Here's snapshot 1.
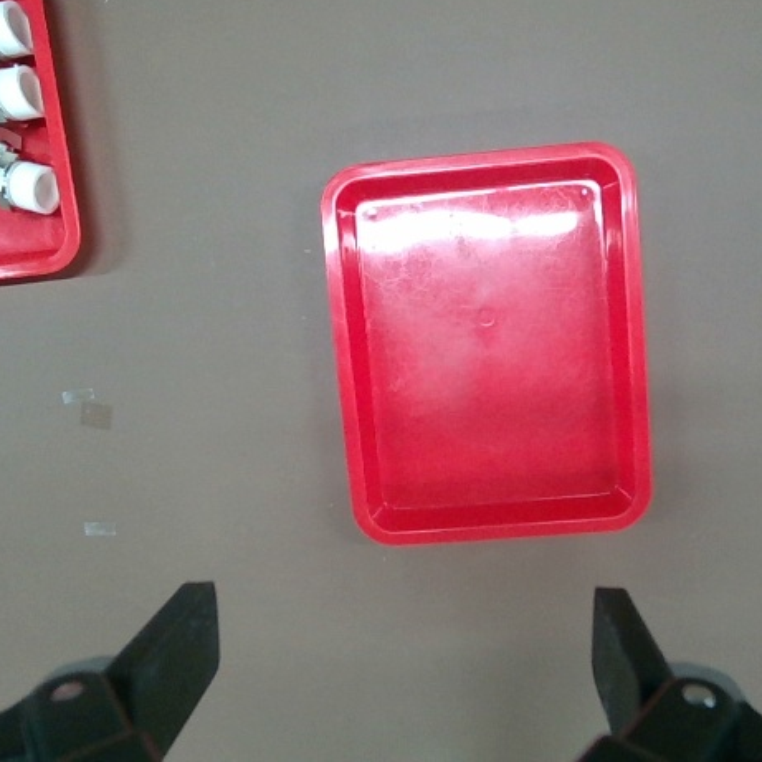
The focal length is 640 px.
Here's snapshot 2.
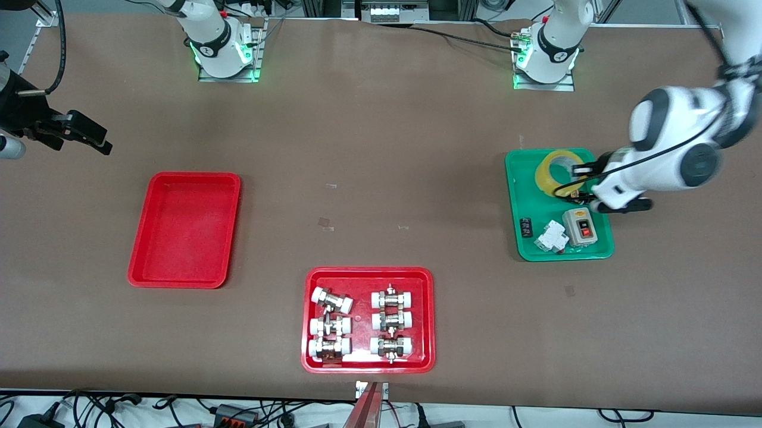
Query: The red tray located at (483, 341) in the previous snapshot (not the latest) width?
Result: about 26.5 centimeters
